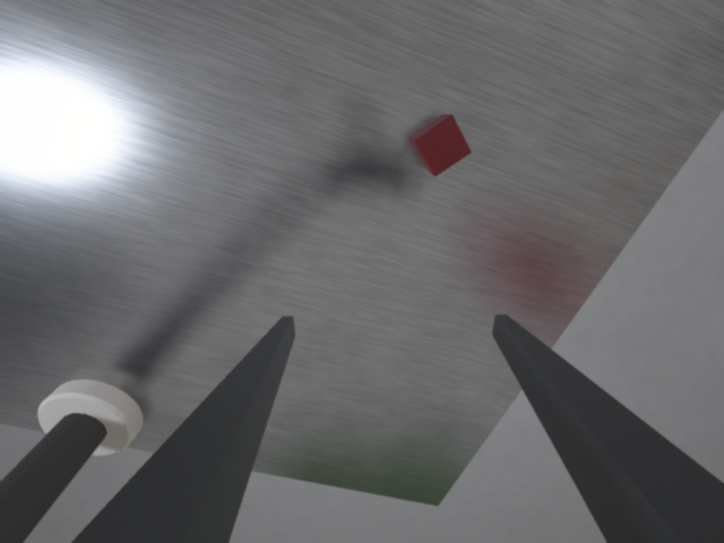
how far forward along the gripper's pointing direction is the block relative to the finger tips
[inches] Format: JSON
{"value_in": 4.0}
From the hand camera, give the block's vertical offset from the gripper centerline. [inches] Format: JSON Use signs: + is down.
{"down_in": -2.8}
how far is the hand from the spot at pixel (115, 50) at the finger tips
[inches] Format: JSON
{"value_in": 9.6}
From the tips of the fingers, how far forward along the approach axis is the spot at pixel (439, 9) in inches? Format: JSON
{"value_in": 4.9}
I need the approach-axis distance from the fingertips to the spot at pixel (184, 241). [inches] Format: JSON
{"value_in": 5.0}
